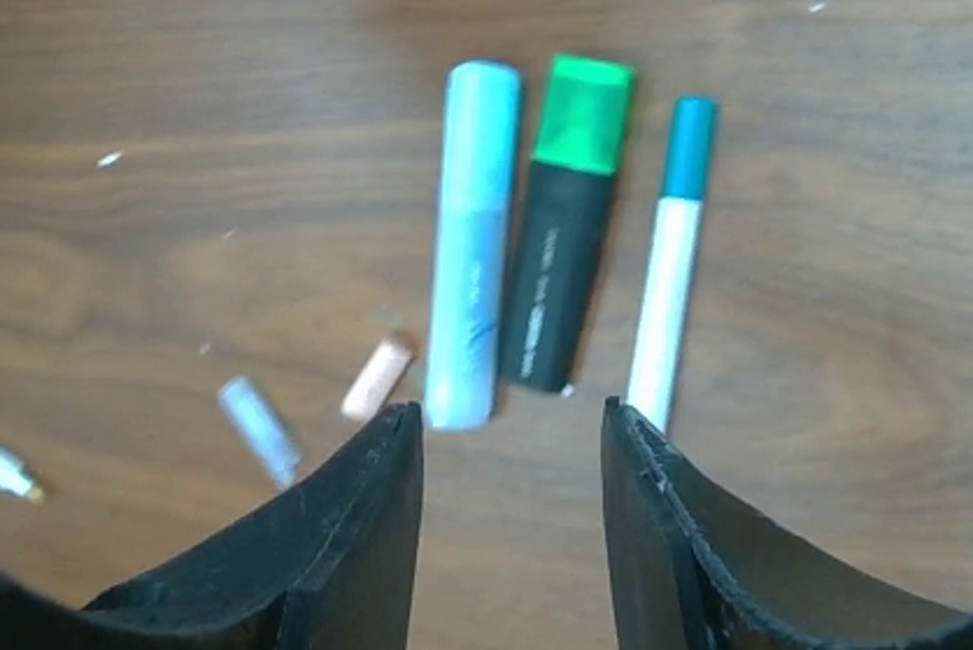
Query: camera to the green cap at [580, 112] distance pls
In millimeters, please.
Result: The green cap at [580, 112] appears at a camera distance of 275 millimeters.
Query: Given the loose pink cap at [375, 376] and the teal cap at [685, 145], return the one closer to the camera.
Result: In the depth comparison of the loose pink cap at [375, 376] and the teal cap at [685, 145], the closer one is the teal cap.
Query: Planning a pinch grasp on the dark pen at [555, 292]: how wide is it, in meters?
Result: The span of the dark pen at [555, 292] from edge to edge is 0.026 meters.
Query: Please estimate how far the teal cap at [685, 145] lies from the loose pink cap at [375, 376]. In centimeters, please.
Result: The segment joining the teal cap at [685, 145] and the loose pink cap at [375, 376] has a length of 13.2 centimeters.
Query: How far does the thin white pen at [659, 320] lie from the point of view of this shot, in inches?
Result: The depth of the thin white pen at [659, 320] is 11.0 inches.
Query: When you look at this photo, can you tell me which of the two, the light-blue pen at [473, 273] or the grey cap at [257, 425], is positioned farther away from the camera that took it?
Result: Measured from the camera, the farther of the light-blue pen at [473, 273] and the grey cap at [257, 425] is the grey cap.
